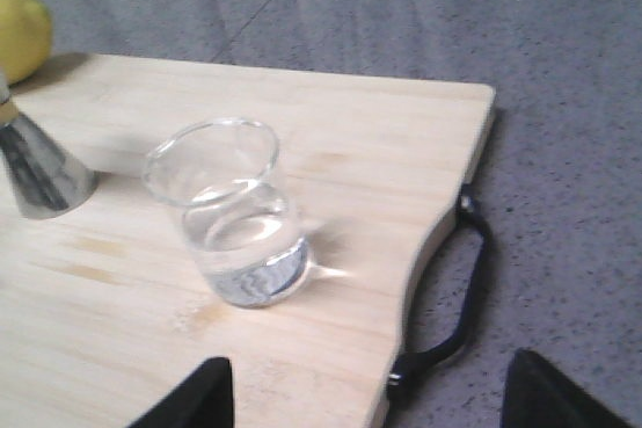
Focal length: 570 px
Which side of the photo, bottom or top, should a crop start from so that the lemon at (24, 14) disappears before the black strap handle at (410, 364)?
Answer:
top
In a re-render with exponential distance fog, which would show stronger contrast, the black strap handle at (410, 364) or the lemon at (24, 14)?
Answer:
the black strap handle
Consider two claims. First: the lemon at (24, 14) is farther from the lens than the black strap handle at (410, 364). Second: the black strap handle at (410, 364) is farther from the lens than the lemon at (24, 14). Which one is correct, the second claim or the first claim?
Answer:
the first claim
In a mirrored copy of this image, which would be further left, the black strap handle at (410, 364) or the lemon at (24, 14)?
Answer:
the black strap handle
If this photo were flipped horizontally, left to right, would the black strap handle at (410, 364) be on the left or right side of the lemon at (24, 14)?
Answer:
left
